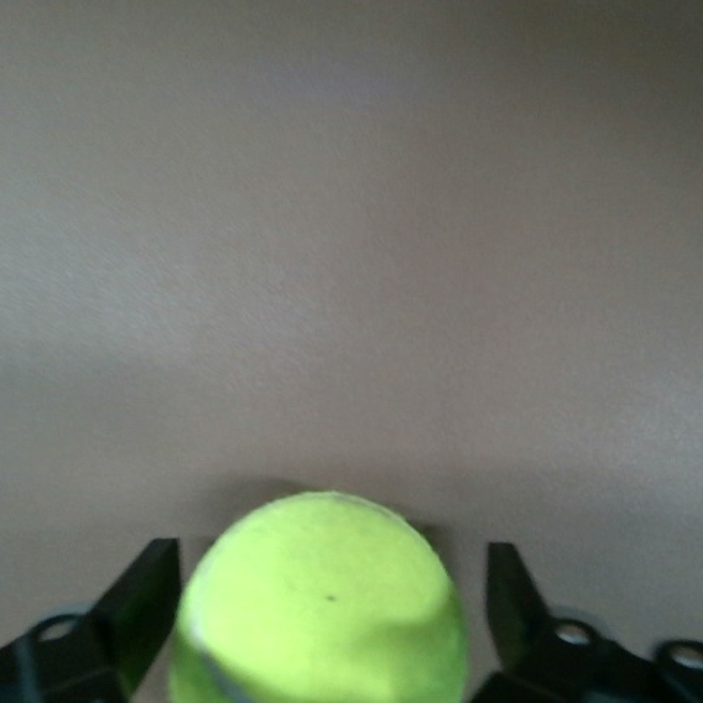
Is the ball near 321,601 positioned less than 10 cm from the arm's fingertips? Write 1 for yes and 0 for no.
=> 1
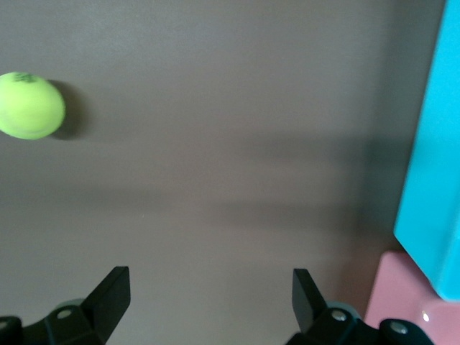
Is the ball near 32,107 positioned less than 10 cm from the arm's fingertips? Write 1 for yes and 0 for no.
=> 0
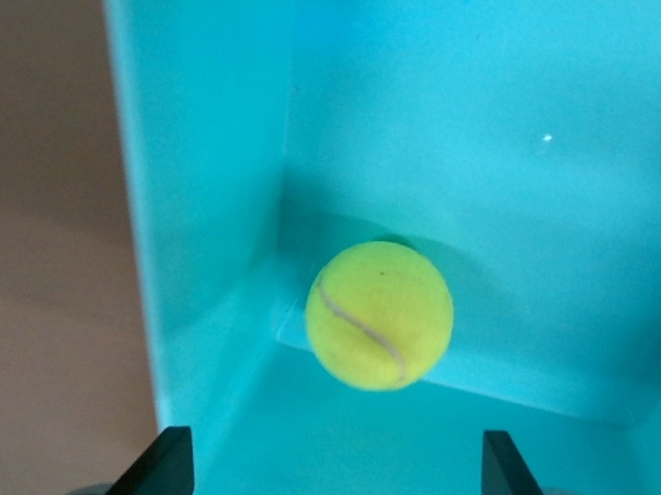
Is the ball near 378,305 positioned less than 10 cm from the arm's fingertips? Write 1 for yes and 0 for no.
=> 1
